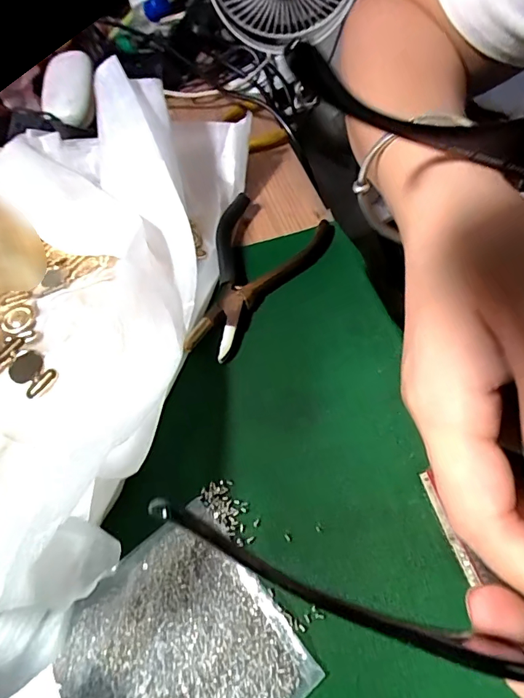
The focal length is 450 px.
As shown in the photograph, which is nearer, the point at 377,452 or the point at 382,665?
the point at 382,665

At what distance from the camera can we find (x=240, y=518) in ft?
0.724

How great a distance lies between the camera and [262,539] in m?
0.214

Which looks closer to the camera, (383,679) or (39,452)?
(383,679)

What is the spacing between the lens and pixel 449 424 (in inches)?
4.96

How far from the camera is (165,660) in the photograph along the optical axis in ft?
0.609

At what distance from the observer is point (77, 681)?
0.609 feet

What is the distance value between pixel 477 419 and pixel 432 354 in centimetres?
2.2

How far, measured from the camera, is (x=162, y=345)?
25.2 cm

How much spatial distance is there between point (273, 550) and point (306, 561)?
1.6cm

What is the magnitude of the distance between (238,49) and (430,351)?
0.528 metres

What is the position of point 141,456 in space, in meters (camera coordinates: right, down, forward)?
(-0.059, 0.053, 0.219)

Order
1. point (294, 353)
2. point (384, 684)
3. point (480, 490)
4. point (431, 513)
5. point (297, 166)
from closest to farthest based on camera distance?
point (480, 490) < point (384, 684) < point (431, 513) < point (294, 353) < point (297, 166)

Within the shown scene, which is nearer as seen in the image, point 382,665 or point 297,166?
point 382,665

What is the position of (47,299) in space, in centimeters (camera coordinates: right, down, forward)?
(-14.2, -3.3, 29.5)

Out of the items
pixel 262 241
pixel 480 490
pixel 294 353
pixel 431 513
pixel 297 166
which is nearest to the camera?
pixel 480 490

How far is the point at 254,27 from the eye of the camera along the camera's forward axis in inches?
21.88

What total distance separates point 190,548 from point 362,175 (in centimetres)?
18.6

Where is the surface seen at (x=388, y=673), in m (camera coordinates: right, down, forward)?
(0.050, 0.129, 0.178)

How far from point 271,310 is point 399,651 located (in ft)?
0.651

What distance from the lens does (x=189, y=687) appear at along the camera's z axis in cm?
17.9

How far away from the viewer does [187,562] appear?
0.676 feet

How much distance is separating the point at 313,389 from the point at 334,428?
2.8 cm
